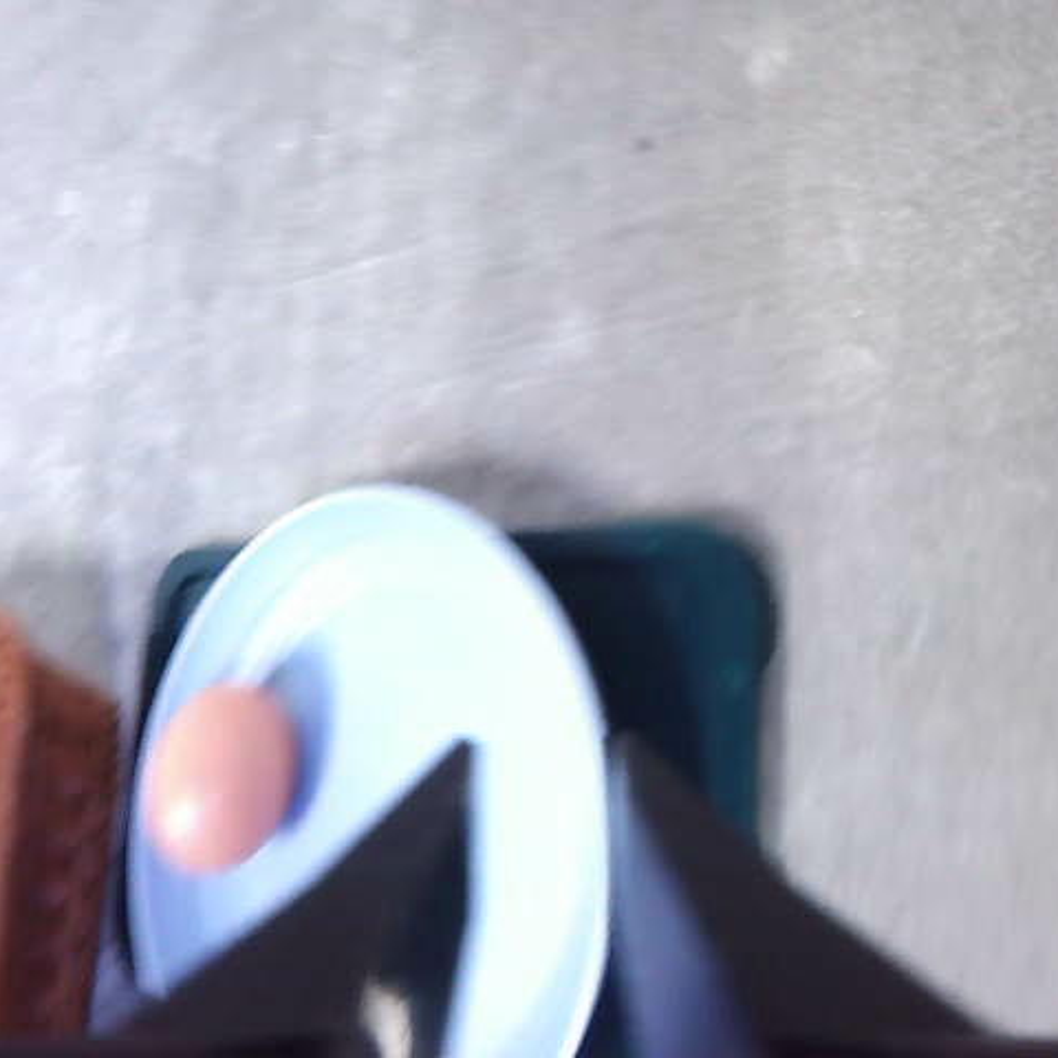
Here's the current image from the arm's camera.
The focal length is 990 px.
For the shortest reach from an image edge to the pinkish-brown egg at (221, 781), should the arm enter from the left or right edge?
left
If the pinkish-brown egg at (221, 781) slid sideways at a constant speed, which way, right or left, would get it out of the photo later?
right
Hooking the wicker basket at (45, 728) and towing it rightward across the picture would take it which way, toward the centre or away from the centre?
toward the centre
